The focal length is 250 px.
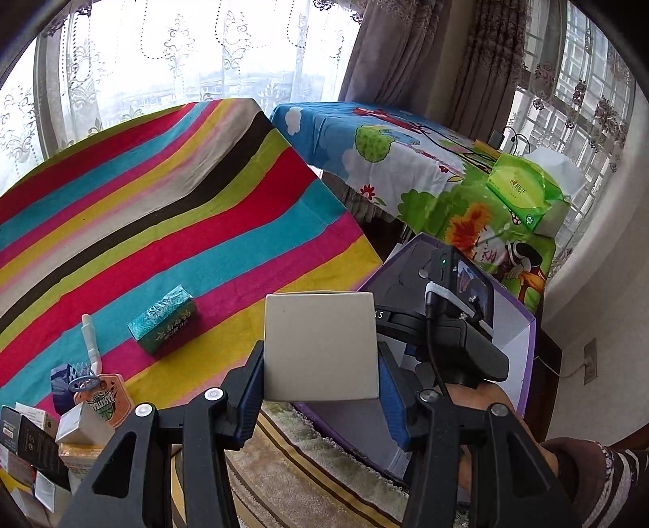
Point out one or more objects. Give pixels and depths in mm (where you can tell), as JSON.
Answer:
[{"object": "striped rug", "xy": [308, 479], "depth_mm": 118}, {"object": "green tissue pack", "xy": [523, 191], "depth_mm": 269}, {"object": "white tube", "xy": [90, 337]}, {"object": "green box", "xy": [164, 325], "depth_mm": 191}, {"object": "purple-rimmed storage box", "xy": [523, 349], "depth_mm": 263}, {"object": "cartoon-print cloth", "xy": [426, 171], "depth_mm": 366}]

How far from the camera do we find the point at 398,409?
2.94 inches

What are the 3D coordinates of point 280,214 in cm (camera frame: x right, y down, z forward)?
(-5.8, -9.6, 35.1)

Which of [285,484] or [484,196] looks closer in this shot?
[285,484]

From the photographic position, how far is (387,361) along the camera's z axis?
9.8 cm

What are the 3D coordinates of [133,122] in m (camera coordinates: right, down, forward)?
(-0.440, -0.374, 0.373)

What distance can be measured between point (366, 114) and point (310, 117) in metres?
0.183

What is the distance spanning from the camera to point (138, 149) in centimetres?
38.5

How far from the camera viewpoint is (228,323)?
232mm

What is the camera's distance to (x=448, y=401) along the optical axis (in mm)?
70

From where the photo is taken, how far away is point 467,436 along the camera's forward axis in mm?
60

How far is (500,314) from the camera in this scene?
324mm

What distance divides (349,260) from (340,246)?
0.080 ft

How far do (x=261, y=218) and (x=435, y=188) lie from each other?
0.943 feet

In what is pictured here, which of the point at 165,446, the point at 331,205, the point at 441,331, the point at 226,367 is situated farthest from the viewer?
the point at 331,205

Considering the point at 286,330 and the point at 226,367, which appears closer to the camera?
the point at 286,330

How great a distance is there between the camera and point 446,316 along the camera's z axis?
0.152 m

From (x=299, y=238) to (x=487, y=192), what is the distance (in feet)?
1.028
